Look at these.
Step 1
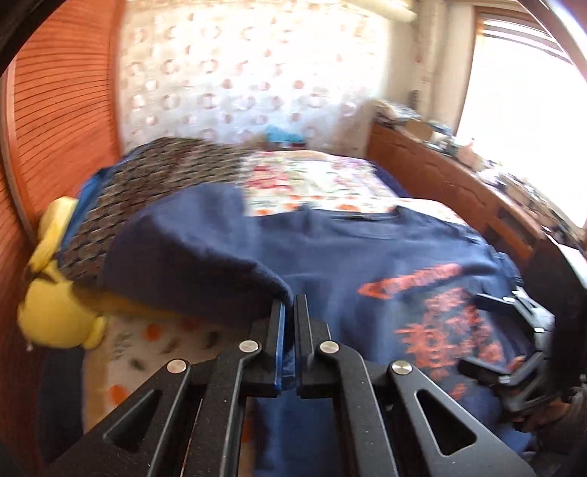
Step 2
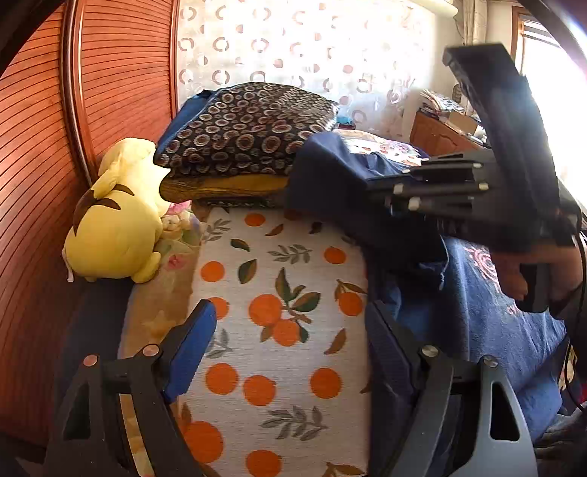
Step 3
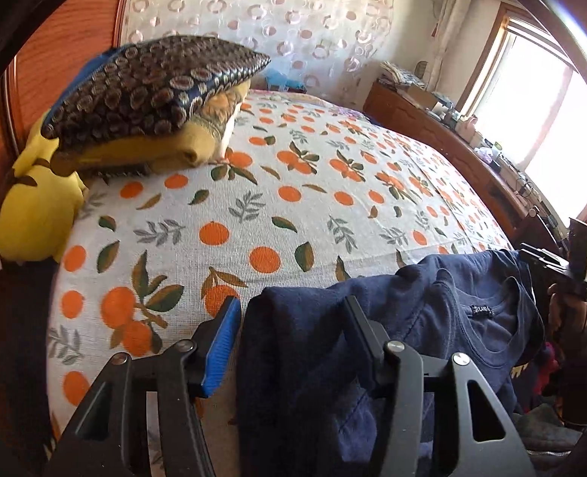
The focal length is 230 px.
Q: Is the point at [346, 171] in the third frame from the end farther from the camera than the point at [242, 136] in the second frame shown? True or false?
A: true
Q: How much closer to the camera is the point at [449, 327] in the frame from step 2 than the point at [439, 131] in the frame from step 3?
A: 1.2m
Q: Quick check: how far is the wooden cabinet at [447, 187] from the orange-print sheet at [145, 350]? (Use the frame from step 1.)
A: 1.8m
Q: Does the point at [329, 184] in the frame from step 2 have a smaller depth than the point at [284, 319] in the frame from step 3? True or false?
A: false
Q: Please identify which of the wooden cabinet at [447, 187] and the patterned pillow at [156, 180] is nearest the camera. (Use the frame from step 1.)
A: the patterned pillow
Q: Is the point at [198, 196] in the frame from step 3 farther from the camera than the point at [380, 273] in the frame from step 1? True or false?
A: false
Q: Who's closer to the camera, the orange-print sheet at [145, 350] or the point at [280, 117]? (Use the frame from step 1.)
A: the orange-print sheet at [145, 350]
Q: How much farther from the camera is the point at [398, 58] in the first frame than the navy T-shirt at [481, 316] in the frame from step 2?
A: 1.5m
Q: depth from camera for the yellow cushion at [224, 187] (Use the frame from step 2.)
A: 0.2m
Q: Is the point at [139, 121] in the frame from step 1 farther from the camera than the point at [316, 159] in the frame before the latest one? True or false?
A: true
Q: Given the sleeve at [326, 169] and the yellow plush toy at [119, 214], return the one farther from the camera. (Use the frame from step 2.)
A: the yellow plush toy
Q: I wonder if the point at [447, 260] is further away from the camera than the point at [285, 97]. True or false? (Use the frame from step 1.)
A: false
